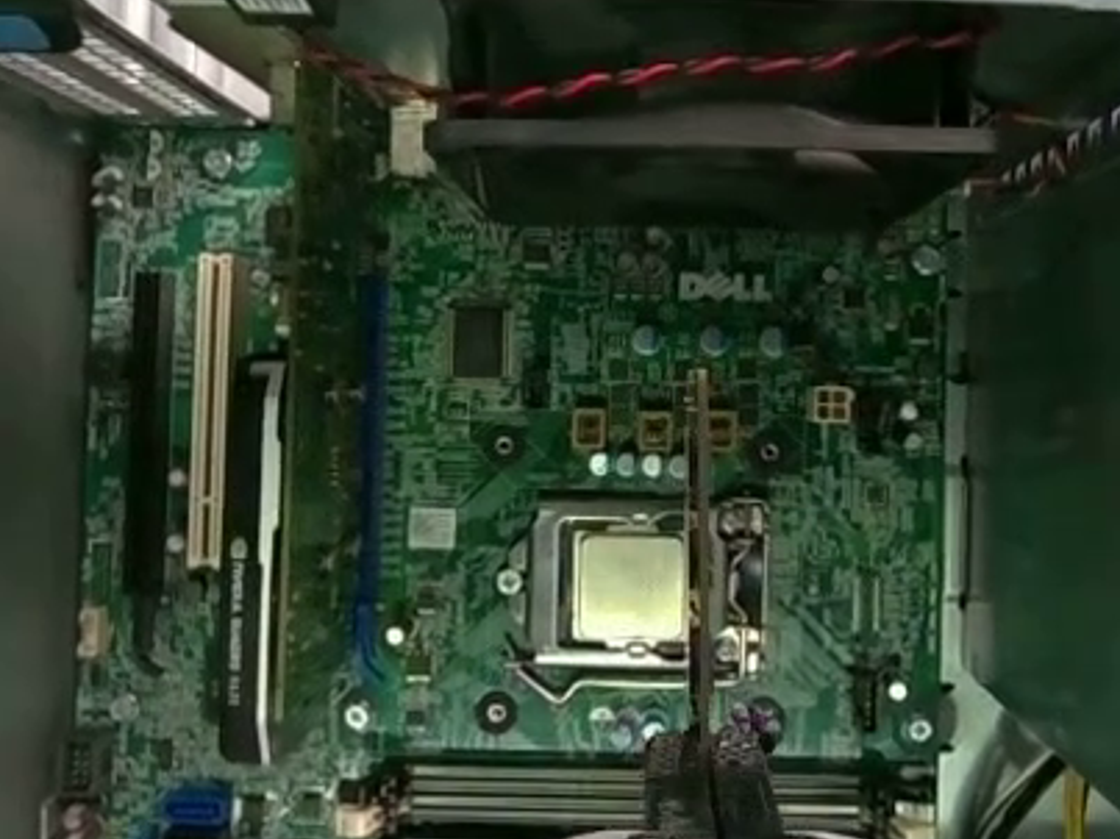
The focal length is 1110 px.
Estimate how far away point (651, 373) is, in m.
0.314
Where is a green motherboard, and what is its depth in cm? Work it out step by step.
Pixel: (476, 595)
Edge pixels: (87, 513), (940, 513)
Size in the image = 940 - 87 = 853 px
Real size: about 24.3 cm
Distance = focal length * real size / size in the image = 1110 * 24.3 / 853 = 31.6 cm
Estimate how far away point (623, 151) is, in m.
0.175
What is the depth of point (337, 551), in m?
0.277
